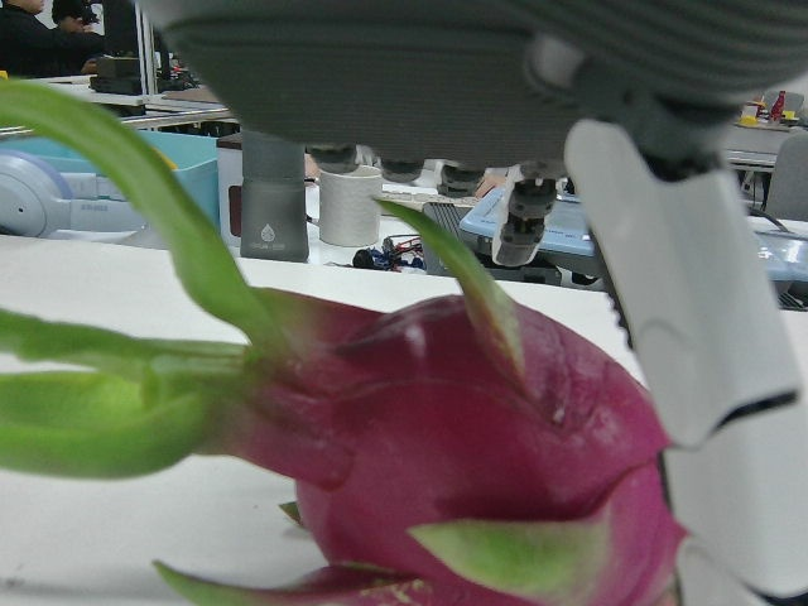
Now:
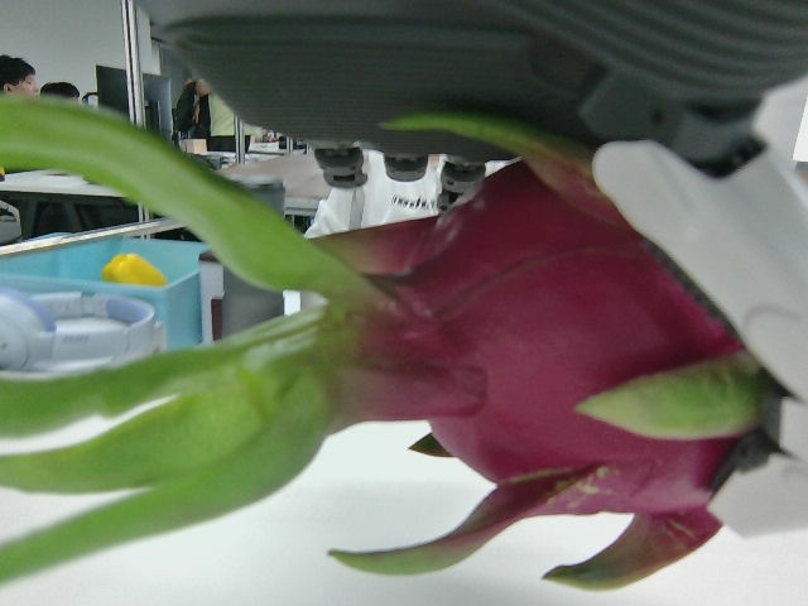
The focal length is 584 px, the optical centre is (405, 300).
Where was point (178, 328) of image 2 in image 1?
hidden
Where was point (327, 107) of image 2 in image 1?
on the gripper
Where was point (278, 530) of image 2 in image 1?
hidden
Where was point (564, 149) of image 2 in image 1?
moved
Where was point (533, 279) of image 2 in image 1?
moved
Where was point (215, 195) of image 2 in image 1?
moved
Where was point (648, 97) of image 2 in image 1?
on the gripper
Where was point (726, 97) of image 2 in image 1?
on the gripper
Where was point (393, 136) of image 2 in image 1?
on the gripper
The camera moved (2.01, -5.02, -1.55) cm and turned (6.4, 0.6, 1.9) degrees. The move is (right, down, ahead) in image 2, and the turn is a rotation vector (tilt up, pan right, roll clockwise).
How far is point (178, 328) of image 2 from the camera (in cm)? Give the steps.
In image 1: hidden, so can't triangulate
Estimated depth ≈ 72.7 cm
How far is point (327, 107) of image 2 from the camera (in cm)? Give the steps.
In image 1: it moves with the camera, so can't triangulate
Estimated depth ≈ 9.4 cm
